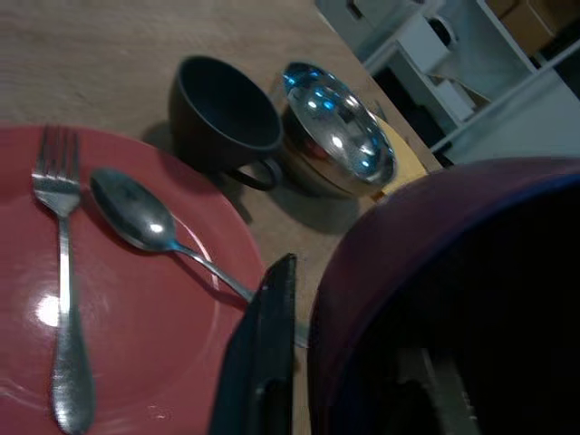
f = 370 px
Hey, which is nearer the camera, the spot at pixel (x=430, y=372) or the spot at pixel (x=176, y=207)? The spot at pixel (x=430, y=372).
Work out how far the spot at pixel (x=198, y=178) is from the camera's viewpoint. 11.6 in.
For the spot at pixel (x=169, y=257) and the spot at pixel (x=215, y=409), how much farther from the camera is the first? 7.6 in.
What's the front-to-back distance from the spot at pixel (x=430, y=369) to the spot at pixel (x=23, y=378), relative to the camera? 4.2 in.
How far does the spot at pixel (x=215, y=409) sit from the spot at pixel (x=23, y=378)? 6.4 in.
